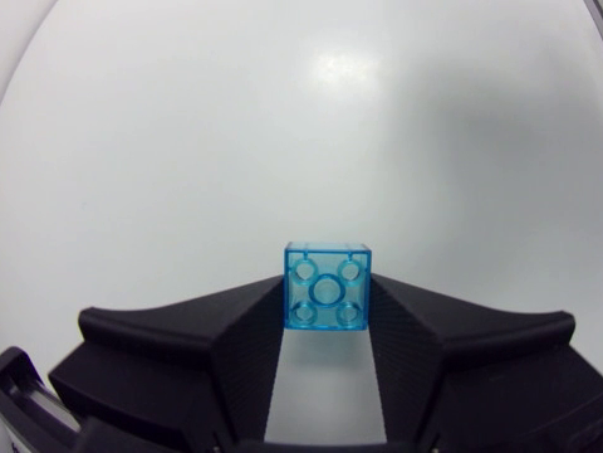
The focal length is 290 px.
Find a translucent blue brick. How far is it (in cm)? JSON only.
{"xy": [328, 268], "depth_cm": 10.4}
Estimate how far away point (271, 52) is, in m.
0.166
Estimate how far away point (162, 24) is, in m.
0.181
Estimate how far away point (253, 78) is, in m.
0.164
